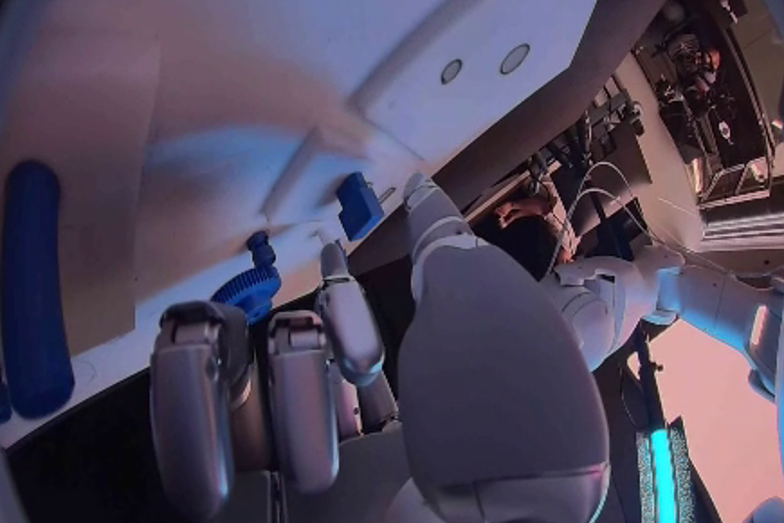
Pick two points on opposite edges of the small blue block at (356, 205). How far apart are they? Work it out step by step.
Actual size ≈ 2.2 cm
Edges: (340, 214), (375, 196)
Size in the image = √((375 - 340)² + (214 - 196)²) = 39 px
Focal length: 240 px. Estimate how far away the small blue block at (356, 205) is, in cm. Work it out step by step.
Depth = focal length × actual size / size in the image = 240 × 2.2 / 39 = 13.5 cm
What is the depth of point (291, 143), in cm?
8.8
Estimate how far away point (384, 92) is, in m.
0.087
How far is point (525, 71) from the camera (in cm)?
13.0
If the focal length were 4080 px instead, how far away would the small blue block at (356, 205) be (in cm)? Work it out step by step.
Depth = focal length × actual size / size in the image = 4080 × 2.2 / 39 = 230.2 cm
